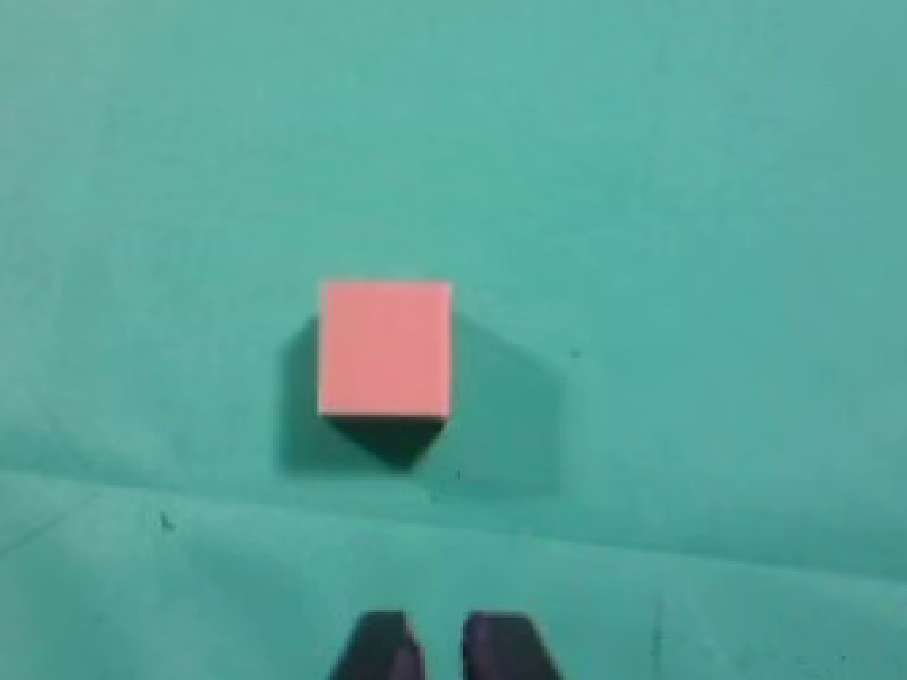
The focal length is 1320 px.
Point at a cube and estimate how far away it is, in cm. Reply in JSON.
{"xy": [383, 348], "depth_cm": 30.5}
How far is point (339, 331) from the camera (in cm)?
30.5
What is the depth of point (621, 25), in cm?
34.9
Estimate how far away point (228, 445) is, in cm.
33.1
